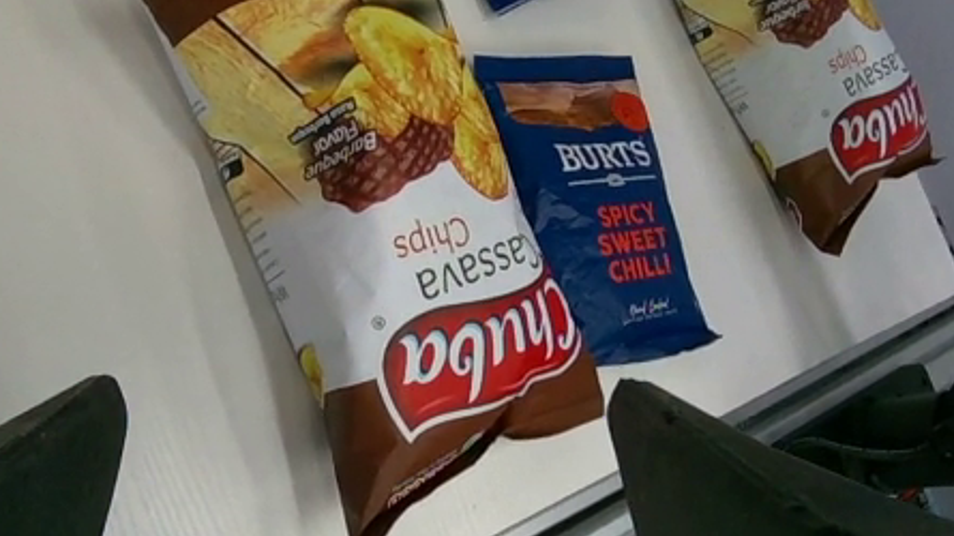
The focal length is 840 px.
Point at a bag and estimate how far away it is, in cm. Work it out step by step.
Pixel: (573, 118)
Edge pixels: (550, 58), (650, 359)
Size in pixels = √((650 - 550)² + (359 - 58)²) = 317 px
Physical size ≈ 19.9 cm
Distance from the camera = focal length · physical size / size in pixels = 840 · 19.9 / 317 = 52.7 cm
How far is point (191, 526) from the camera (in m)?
0.37
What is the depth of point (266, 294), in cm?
41.1
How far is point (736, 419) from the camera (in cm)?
54.8
